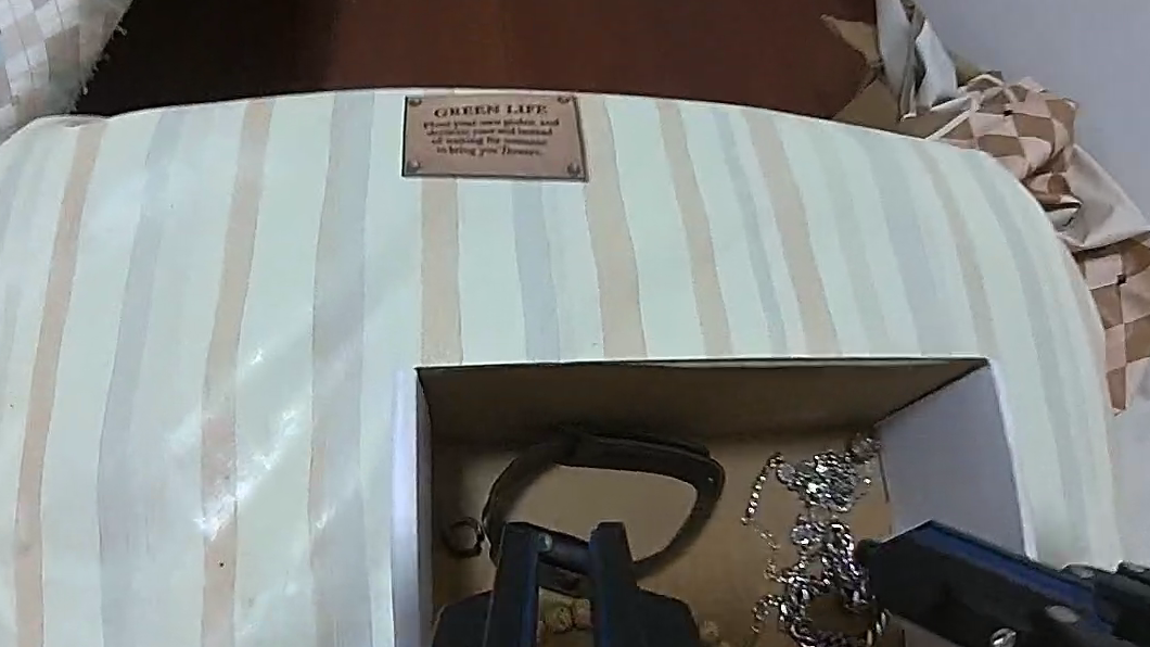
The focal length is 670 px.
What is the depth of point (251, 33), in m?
0.830
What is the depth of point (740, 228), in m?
0.266
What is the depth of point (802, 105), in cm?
93.1
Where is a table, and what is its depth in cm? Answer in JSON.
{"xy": [171, 392], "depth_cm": 20.8}
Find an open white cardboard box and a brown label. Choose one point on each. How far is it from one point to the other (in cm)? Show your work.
Open white cardboard box: at (953, 457), depth ≈ 19.5 cm
Brown label: at (494, 140), depth ≈ 26.1 cm
Difference in the image plane ≈ 20.2 cm
Depth difference = 26.1 - 19.5 = 6.6 cm
Distance = √(difference in the image plane² + depth difference²) = √(20.2² + 6.6²) = 21.3 cm
